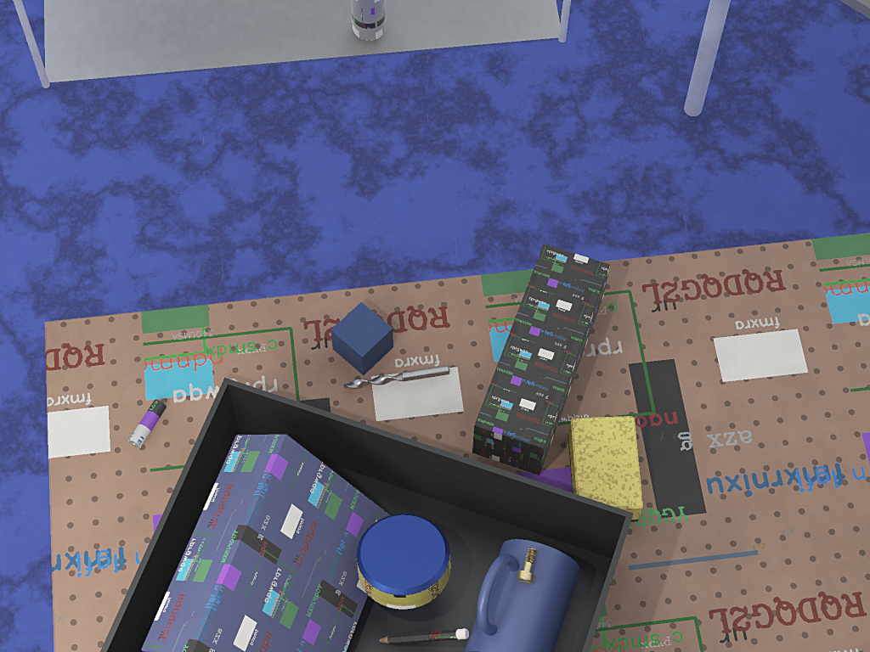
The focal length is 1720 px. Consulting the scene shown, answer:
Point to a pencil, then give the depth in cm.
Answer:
(426, 637), 158.7 cm

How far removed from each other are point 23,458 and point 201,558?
38.93 inches

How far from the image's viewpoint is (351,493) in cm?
158.5

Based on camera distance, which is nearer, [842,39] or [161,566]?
[161,566]

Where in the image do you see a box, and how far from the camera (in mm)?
(540, 359), 1678 mm

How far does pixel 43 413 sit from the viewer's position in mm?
2450

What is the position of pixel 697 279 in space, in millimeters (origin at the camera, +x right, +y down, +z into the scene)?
(275, -48, 1799)

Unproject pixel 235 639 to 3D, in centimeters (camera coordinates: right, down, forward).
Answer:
(-17.1, 27.0, 147.5)

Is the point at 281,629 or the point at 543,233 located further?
the point at 543,233

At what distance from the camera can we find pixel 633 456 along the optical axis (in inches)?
65.56

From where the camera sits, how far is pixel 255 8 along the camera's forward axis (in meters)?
2.766

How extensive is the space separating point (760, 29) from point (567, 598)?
4.735 feet

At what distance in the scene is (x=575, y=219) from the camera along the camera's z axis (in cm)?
260.1

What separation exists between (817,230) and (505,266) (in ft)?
1.565

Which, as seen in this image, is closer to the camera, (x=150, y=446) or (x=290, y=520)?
(x=290, y=520)

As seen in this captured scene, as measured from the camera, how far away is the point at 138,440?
1.697 m

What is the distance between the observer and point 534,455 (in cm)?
165.8

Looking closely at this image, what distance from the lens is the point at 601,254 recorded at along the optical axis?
2.575 m

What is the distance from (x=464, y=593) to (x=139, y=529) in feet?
1.055
